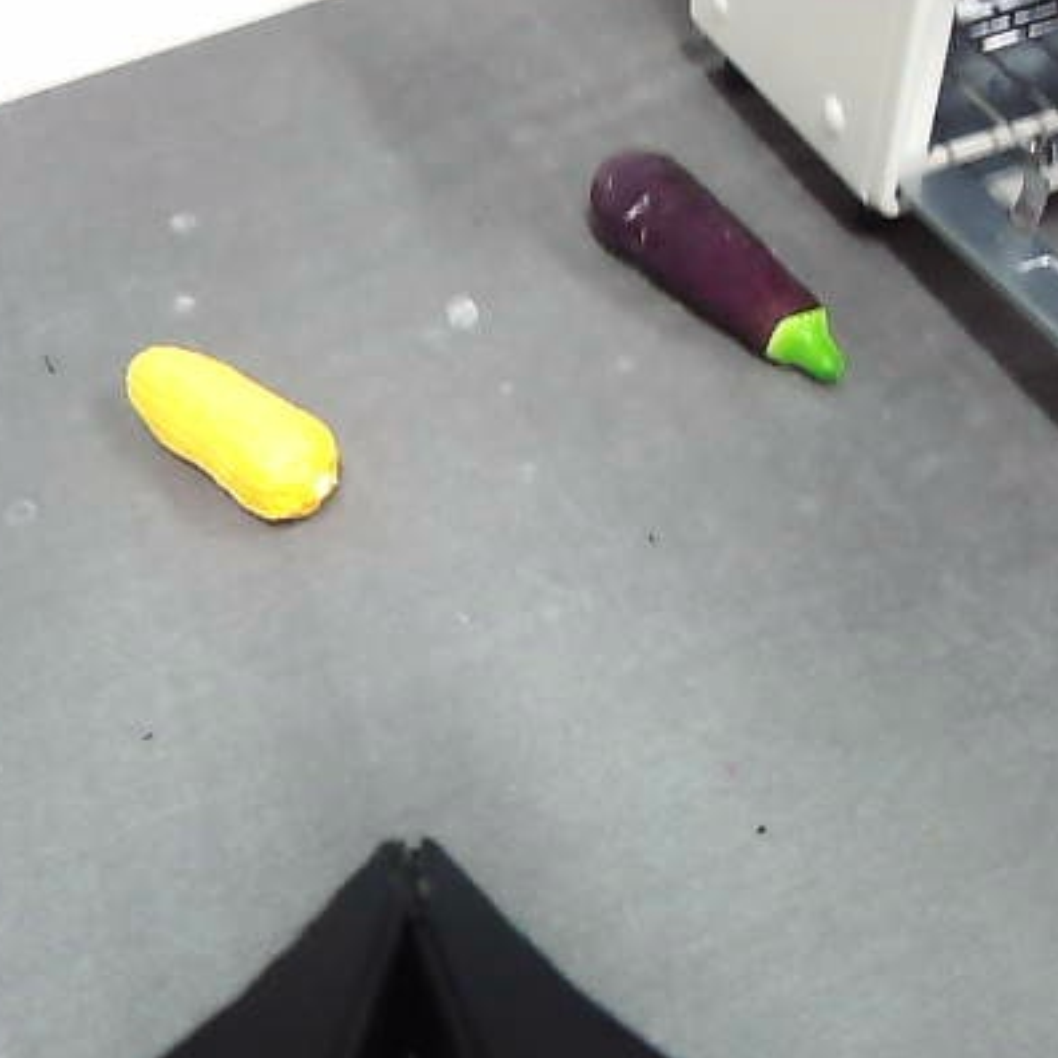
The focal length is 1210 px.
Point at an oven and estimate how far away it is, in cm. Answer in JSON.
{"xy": [842, 73], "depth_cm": 53.9}
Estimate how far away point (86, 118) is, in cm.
75.0
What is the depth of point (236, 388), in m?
0.53
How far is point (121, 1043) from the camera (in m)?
0.40
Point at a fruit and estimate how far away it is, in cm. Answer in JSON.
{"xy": [233, 434], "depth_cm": 51.4}
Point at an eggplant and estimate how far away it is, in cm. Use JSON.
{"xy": [709, 260], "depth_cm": 54.4}
